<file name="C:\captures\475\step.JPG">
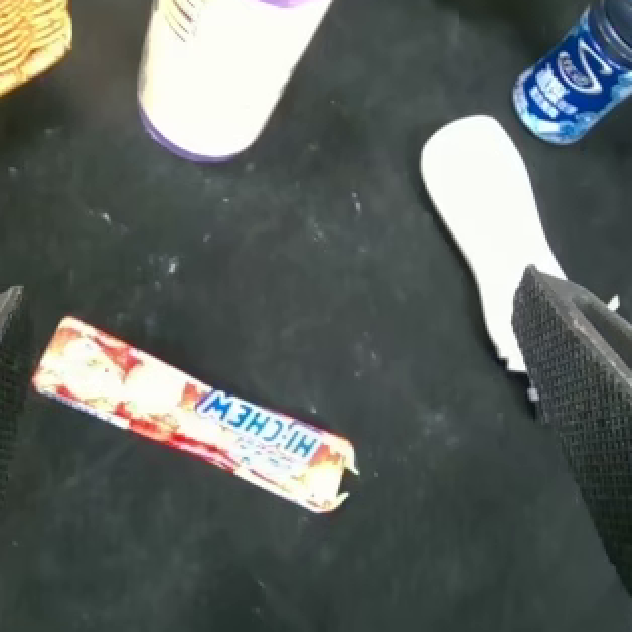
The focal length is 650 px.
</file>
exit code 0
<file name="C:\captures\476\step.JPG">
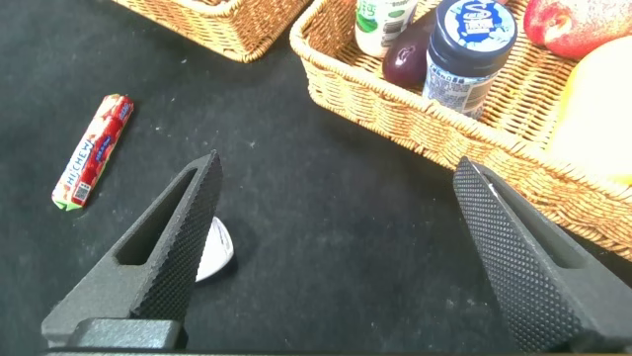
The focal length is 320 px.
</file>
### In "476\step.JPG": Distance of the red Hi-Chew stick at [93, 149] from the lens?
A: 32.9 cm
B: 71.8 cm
A

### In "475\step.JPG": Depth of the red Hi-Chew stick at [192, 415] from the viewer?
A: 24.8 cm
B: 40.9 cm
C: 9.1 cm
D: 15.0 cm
A

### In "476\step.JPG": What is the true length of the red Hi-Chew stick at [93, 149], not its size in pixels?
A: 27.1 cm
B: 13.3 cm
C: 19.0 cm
B

